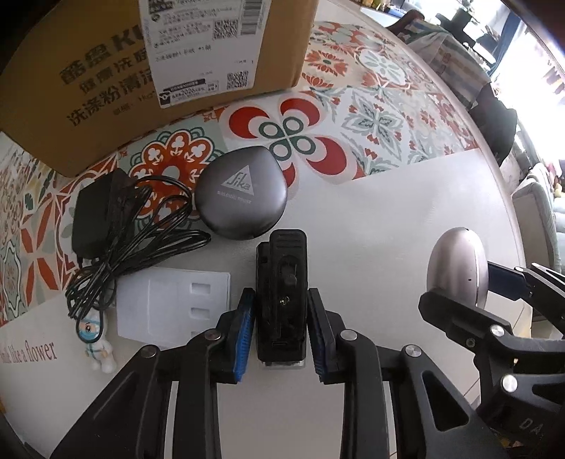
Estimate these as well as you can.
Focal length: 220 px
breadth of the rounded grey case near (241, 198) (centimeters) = 5.2
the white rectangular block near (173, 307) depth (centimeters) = 10.8
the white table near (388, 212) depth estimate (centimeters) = 15.0
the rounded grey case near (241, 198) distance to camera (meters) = 0.111
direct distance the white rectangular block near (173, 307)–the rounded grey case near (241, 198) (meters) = 0.072
